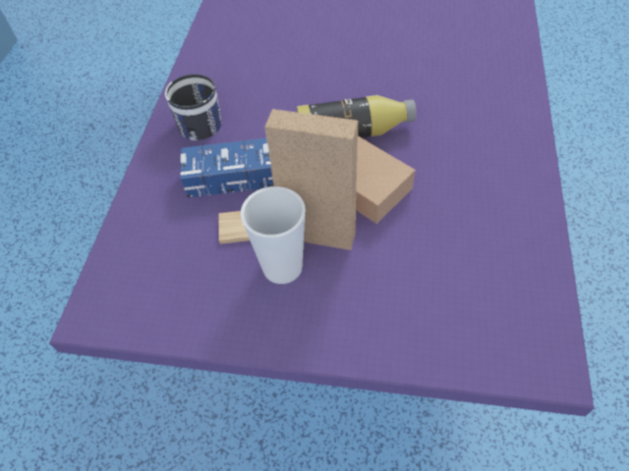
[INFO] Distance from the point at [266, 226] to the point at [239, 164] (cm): 12.0
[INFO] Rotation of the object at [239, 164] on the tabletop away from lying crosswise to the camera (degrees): 7
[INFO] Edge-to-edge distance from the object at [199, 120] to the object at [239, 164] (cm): 5.1
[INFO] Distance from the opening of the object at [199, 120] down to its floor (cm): 6.1
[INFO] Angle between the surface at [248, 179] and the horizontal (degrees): 90
